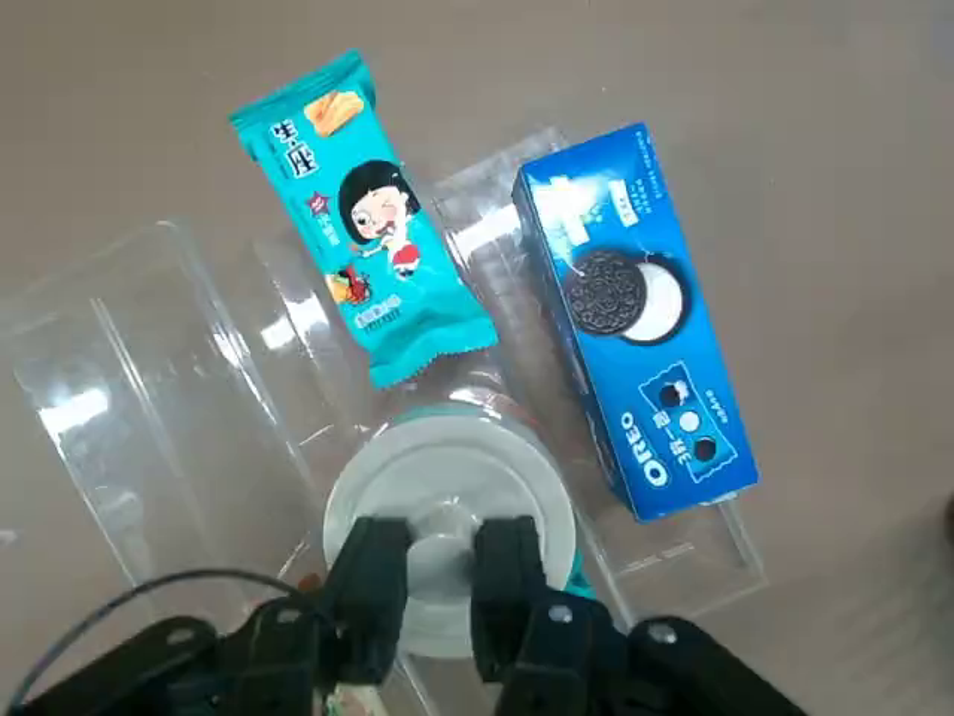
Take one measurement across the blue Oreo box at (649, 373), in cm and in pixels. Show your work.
Physical size ≈ 17.2 cm
Edges: (573, 147), (693, 504)
Size in pixels = sqrt((693 - 573)^2 + (504 - 147)^2) = 377 px
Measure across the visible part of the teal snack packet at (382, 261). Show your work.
Physical size ≈ 11.9 cm
Edges: (294, 84), (432, 360)
Size in pixels = sqrt((432 - 294)^2 + (360 - 84)^2) = 309 px
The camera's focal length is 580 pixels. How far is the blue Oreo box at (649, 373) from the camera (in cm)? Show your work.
Depth = focal length * physical size / size in pixels = 580 * 17.2 / 377 = 26.5 cm
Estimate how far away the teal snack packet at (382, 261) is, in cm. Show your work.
Depth = focal length * physical size / size in pixels = 580 * 11.9 / 309 = 22.3 cm
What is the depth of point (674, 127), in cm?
33.6
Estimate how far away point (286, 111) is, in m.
0.220
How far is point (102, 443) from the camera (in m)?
0.345
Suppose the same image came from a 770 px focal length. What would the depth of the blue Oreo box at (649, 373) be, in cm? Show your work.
Depth = focal length * physical size / size in pixels = 770 * 17.2 / 377 = 35.1 cm
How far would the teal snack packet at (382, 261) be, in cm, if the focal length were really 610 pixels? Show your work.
Depth = focal length * physical size / size in pixels = 610 * 11.9 / 309 = 23.5 cm
